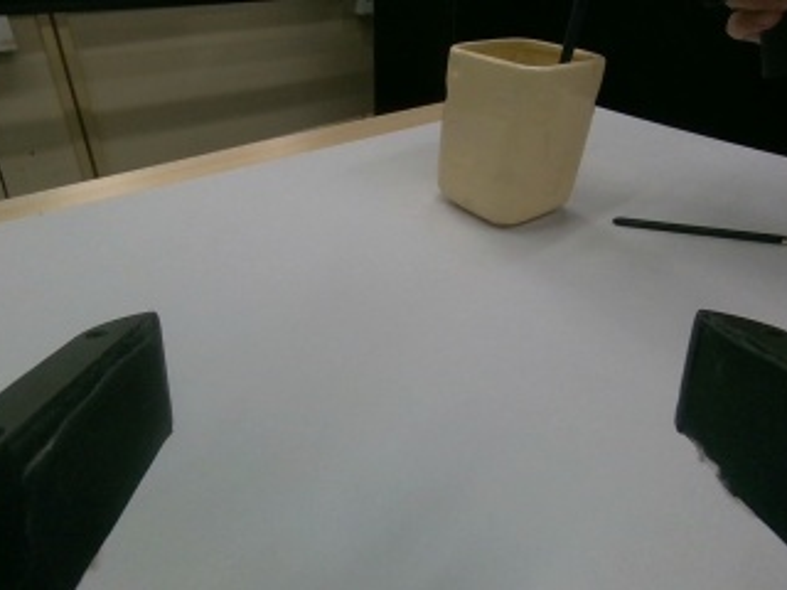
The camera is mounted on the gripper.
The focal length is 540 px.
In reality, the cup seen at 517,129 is 10 cm wide.
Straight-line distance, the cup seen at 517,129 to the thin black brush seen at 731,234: 18 cm.
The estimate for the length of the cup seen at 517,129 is 14 cm.
